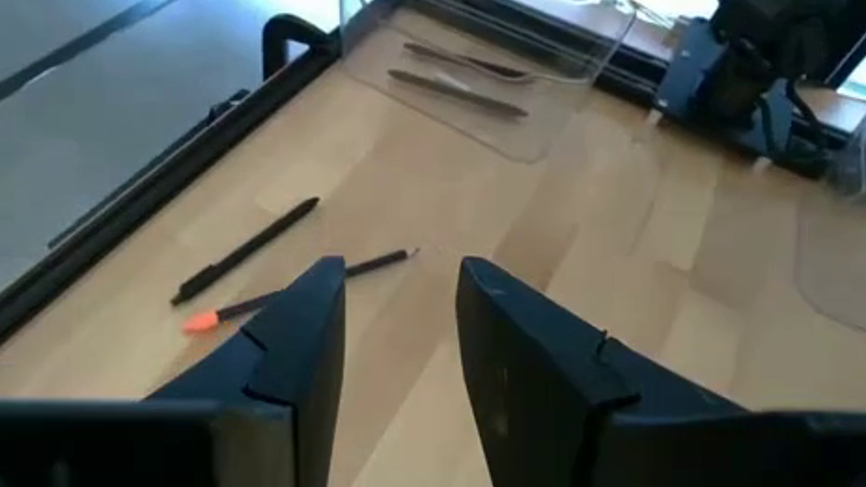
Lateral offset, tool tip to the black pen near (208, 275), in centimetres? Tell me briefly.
11.6 centimetres to the left to line up with the black pen near (208, 275).

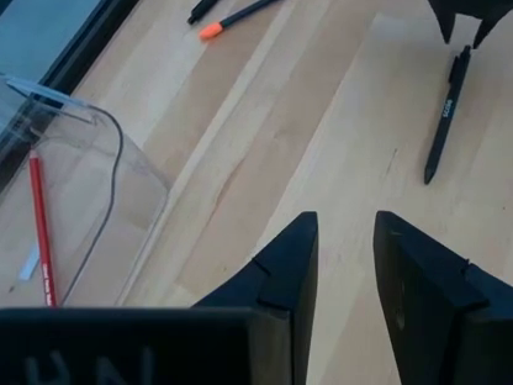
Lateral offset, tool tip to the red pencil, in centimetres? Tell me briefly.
26.6 centimetres to the left to line up with the red pencil.

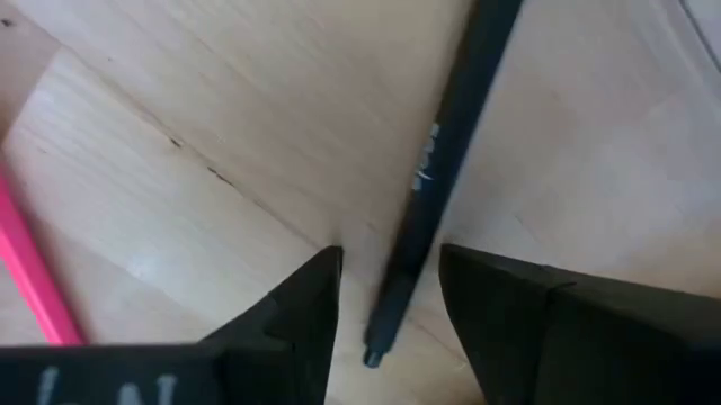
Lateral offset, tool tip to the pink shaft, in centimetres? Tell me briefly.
10.4 centimetres to the left to line up with the pink shaft.

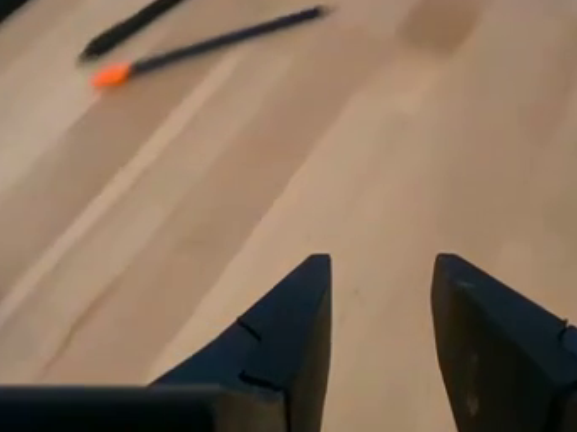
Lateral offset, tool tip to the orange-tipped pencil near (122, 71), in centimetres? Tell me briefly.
15.7 centimetres to the left to line up with the orange-tipped pencil near (122, 71).

